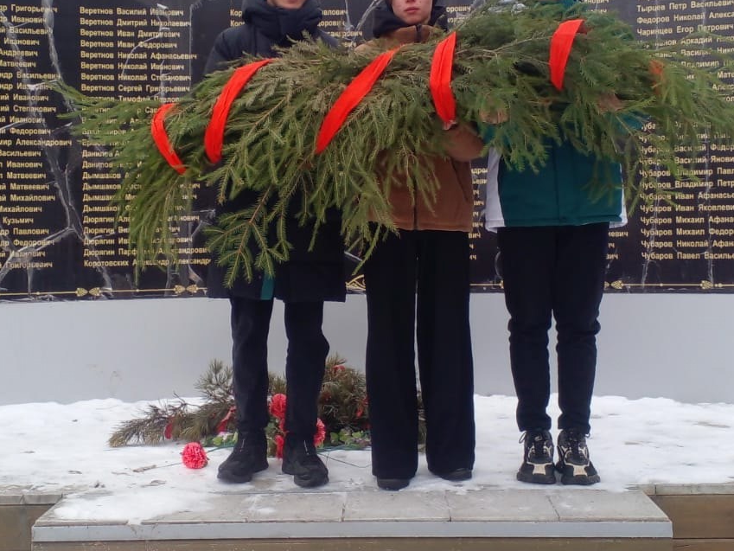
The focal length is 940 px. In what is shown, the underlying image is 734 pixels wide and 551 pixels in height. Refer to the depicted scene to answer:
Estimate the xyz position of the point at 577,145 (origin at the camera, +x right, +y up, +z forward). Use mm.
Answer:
(659, 408, 2953)

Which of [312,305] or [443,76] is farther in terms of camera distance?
[312,305]

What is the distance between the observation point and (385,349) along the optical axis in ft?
10.6

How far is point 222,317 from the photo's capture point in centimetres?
493

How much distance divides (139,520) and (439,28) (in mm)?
1827

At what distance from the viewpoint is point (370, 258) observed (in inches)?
129

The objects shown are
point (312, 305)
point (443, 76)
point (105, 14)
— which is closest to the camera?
point (443, 76)

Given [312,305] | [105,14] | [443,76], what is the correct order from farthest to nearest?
[105,14], [312,305], [443,76]

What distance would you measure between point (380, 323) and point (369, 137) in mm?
713

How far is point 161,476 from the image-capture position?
11.5 ft

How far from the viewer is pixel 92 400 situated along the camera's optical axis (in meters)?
4.86

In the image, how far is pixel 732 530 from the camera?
319 centimetres

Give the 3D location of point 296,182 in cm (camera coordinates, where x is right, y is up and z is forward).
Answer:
(-22, 29, 294)

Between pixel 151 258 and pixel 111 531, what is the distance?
1010 mm

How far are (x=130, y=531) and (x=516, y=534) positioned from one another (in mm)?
1140

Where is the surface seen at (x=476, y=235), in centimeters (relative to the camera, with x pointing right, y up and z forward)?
(57, 21, 488)

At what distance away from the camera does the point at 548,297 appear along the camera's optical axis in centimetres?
329

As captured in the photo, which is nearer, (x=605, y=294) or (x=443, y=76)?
(x=443, y=76)

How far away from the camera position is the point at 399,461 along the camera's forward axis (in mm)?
3251

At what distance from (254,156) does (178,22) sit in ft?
7.27

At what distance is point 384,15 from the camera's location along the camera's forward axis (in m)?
3.22

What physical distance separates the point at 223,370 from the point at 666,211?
2.32 m

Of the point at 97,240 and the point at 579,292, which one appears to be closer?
the point at 579,292
